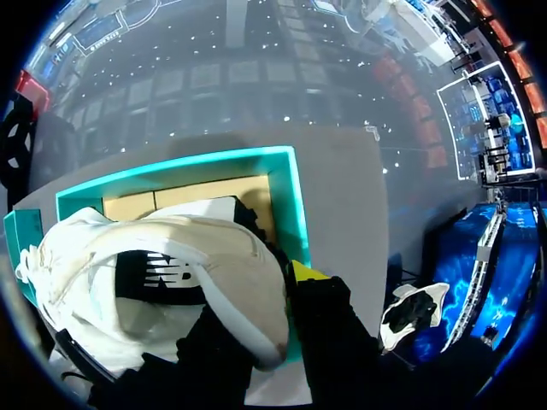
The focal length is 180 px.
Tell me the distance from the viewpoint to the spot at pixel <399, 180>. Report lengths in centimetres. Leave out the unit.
129.6

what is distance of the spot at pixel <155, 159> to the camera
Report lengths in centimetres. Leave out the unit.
28.8

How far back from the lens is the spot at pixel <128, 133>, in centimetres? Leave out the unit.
27.8

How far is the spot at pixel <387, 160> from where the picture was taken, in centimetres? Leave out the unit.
126.4

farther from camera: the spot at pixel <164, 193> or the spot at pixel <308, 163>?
spot at pixel <308, 163>

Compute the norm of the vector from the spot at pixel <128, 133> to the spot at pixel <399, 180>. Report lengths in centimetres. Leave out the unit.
170.6

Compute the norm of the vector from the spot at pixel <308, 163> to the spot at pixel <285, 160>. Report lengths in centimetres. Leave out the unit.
15.5

